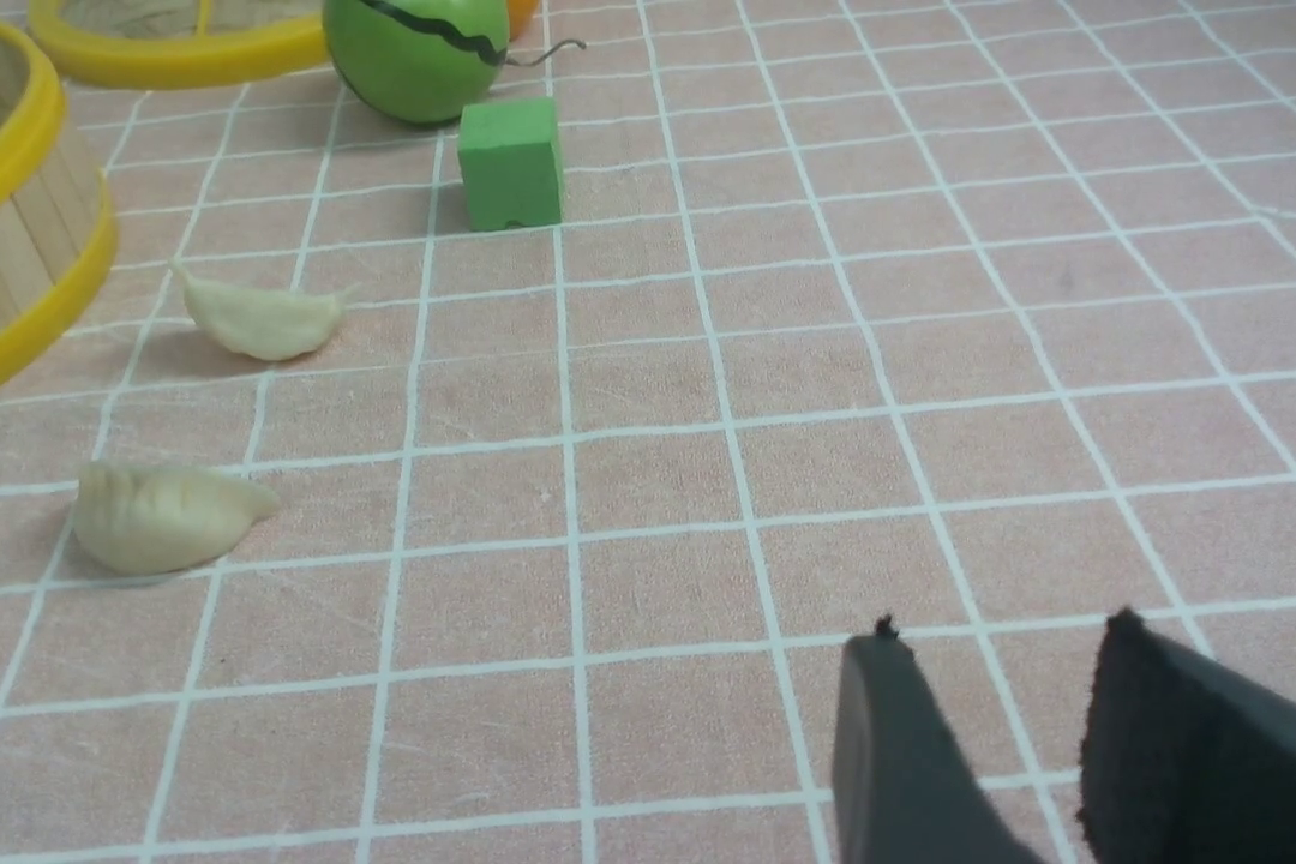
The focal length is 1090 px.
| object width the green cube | 0.04 m. |
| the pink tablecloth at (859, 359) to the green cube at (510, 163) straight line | 0.15 m. |
